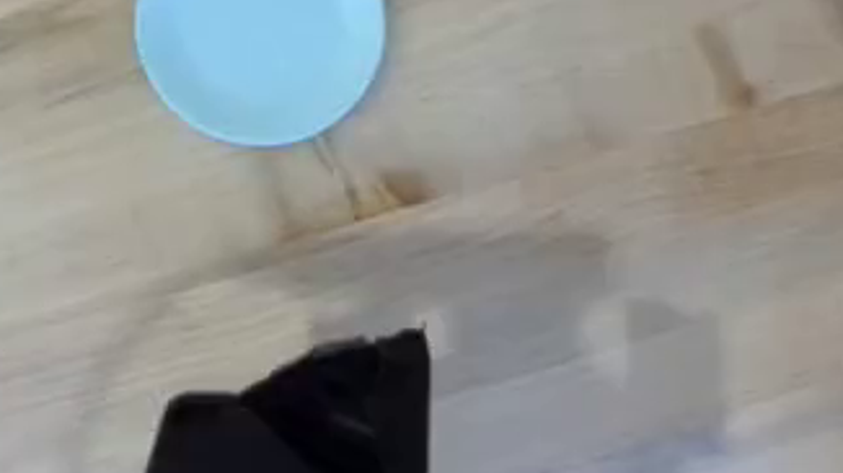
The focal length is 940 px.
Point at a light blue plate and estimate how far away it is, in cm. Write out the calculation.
Position in the image: (259, 24)
Endpoints: (135, 24), (384, 24)
Size in the image = 384 - 135 = 249 px
Actual size ~ 11.4 cm
Distance from the camera = focal length * actual size / size in the image = 940 * 11.4 / 249 = 43.0 cm
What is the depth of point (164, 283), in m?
0.44
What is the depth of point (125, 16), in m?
0.44
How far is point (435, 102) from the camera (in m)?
0.45
